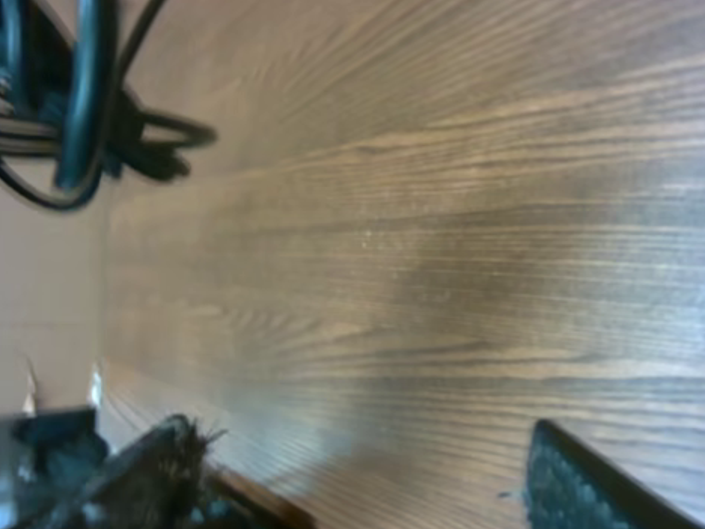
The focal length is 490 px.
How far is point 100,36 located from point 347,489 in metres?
0.395

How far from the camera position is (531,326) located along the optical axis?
1.016ft

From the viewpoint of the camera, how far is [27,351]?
865 mm

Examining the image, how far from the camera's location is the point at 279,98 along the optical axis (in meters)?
0.539

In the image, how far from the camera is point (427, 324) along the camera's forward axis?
1.216 feet

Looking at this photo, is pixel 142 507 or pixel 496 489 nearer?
pixel 142 507

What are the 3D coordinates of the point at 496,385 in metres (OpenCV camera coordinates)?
(0.097, 0.081, 0.325)

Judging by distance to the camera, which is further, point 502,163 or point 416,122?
point 416,122

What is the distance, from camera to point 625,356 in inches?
10.52

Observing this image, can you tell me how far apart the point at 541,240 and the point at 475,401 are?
0.393 ft

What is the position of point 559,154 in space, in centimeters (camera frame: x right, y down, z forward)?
(13.1, -6.9, 30.2)

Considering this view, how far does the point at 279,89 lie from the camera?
54.0 cm

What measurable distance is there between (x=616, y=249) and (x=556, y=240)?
0.036 metres

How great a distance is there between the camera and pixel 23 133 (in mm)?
154

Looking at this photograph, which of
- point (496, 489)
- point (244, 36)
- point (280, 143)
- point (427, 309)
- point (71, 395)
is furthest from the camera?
point (71, 395)

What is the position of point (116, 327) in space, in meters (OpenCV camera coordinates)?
(-0.417, 0.112, 0.879)

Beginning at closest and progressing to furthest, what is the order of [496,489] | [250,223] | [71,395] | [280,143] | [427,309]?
[496,489] < [427,309] < [280,143] < [250,223] < [71,395]

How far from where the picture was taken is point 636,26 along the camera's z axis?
272mm

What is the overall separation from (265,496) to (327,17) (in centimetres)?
49.4

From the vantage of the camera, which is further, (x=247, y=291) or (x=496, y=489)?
(x=247, y=291)

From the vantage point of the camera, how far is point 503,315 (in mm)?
324

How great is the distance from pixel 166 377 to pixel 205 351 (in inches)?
5.02

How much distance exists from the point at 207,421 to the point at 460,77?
494 mm
